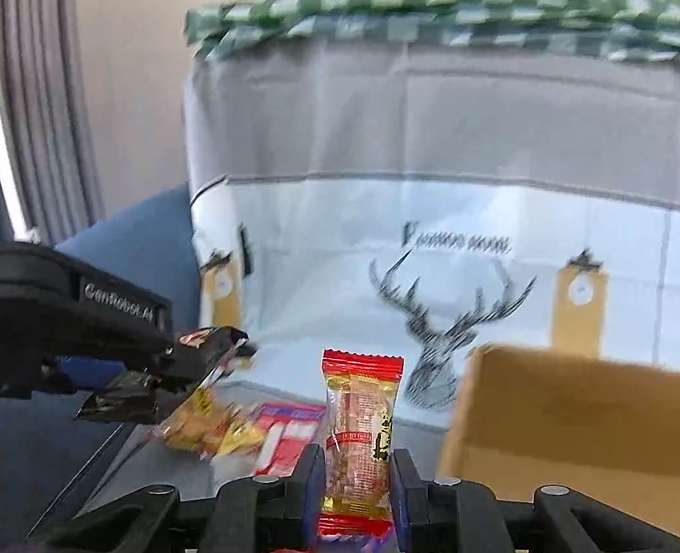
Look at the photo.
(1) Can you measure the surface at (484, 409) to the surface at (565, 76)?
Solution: about 38.6 centimetres
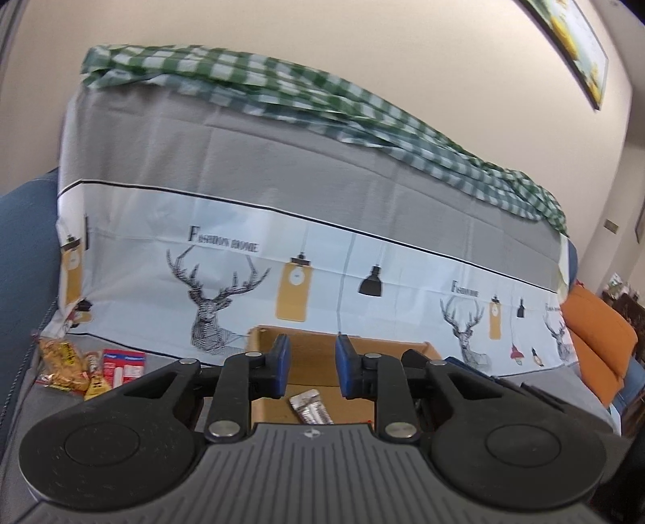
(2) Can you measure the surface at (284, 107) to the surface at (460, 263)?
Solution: about 56.5 centimetres
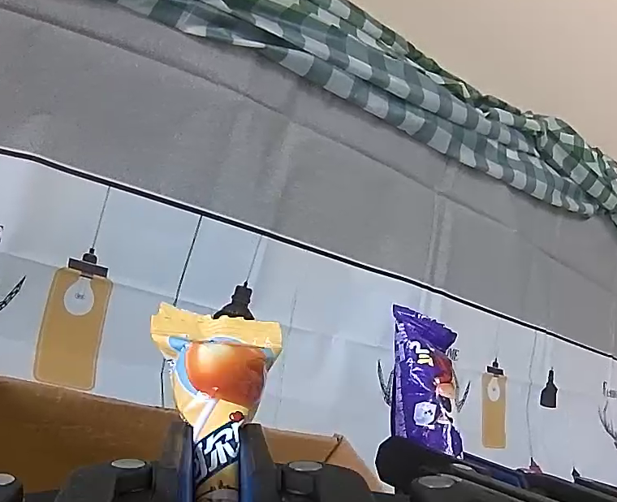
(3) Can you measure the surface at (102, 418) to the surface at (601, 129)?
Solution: about 119.6 centimetres
